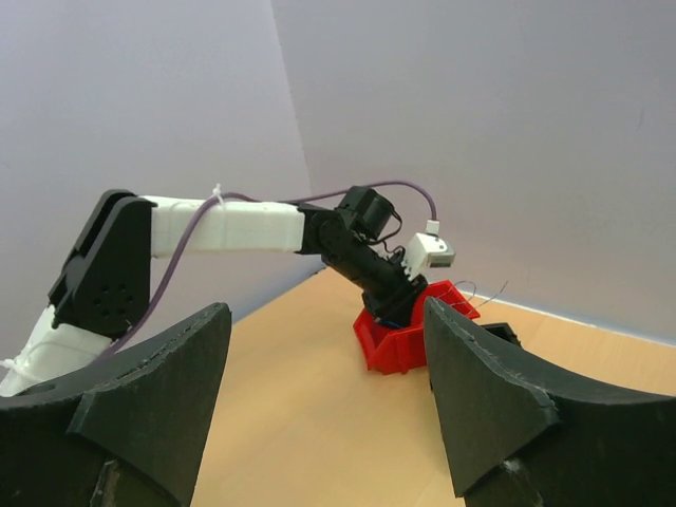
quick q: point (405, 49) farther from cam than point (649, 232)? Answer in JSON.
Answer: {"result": true}
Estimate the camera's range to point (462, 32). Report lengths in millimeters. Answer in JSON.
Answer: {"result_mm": 620}
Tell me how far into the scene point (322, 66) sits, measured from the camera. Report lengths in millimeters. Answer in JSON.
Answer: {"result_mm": 823}
